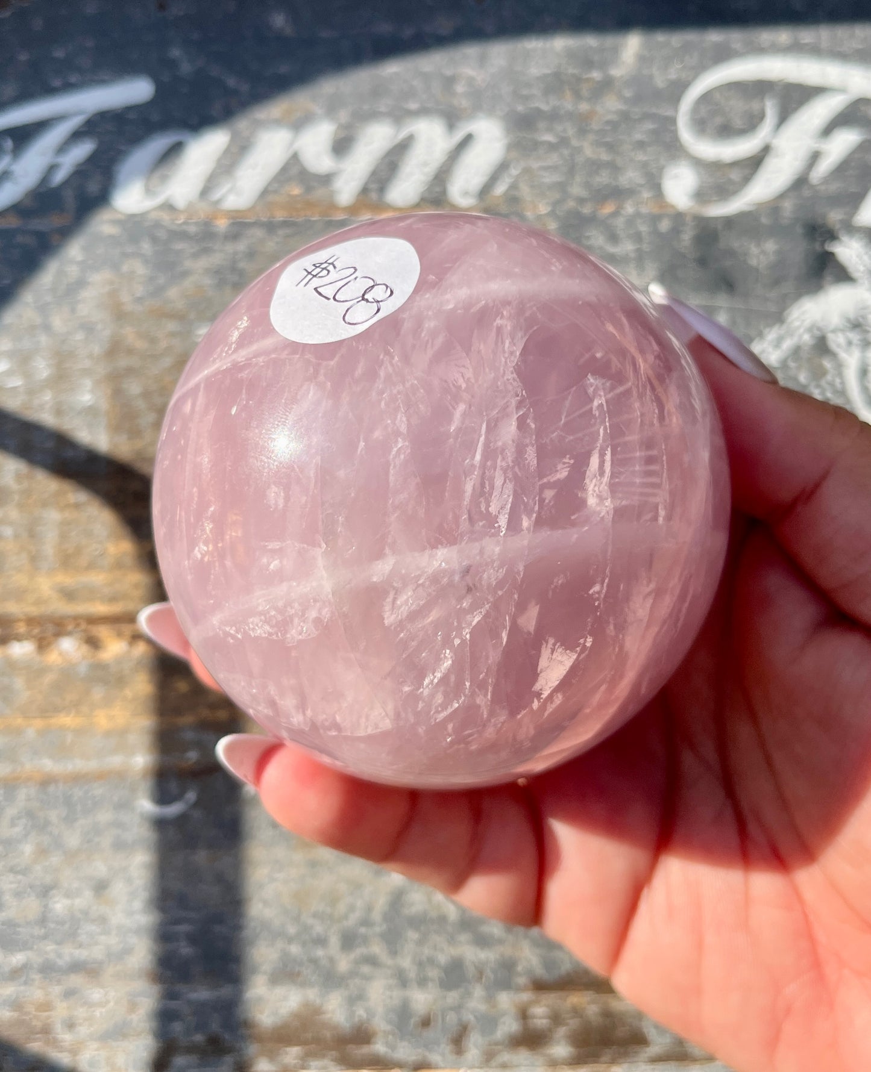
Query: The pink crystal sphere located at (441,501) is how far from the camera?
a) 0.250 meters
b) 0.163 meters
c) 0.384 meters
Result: b) 0.163 meters
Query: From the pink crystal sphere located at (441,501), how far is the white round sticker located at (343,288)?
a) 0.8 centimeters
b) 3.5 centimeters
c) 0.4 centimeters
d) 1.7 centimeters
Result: b) 3.5 centimeters
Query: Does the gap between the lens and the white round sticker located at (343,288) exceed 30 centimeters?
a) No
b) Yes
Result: a) No
